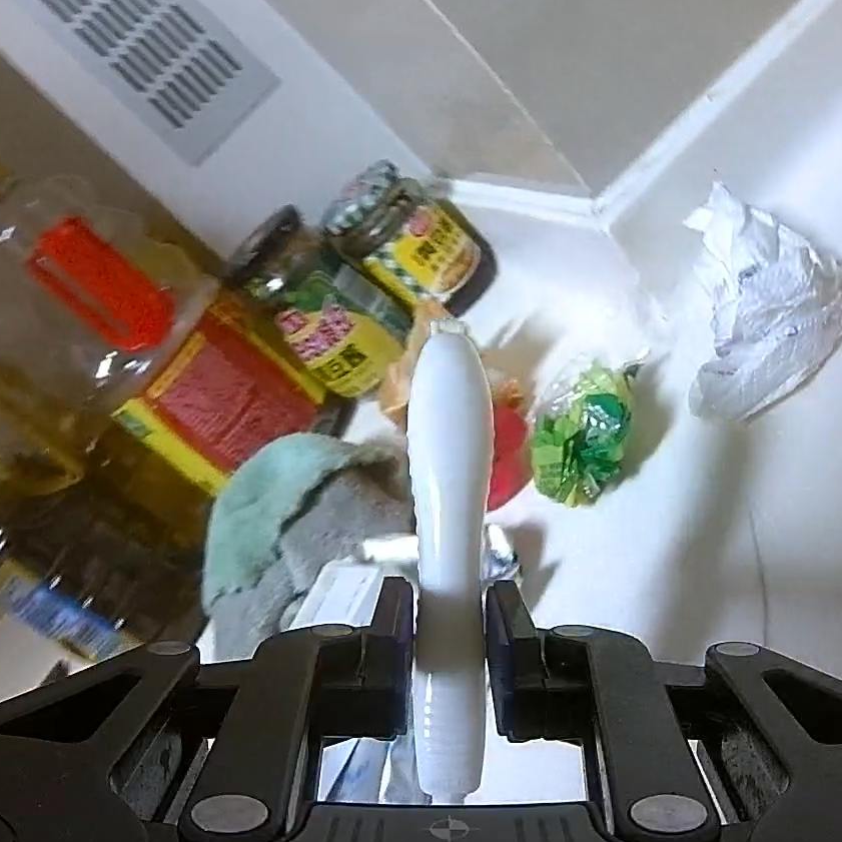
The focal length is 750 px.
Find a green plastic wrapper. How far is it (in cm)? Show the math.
Pixel: (586, 418)
Edge pixels: (567, 506), (593, 363)
Span in pixels = sqrt((593 - 567)**2 + (506 - 363)**2) = 145 px
True span ~ 5.4 cm
Depth = focal length * true span / span in pixels = 750 * 5.4 / 145 = 27.9 cm
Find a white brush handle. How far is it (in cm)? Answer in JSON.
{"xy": [452, 409], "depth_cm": 12.3}
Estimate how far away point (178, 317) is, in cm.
42.1
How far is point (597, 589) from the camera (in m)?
0.25
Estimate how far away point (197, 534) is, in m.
0.47
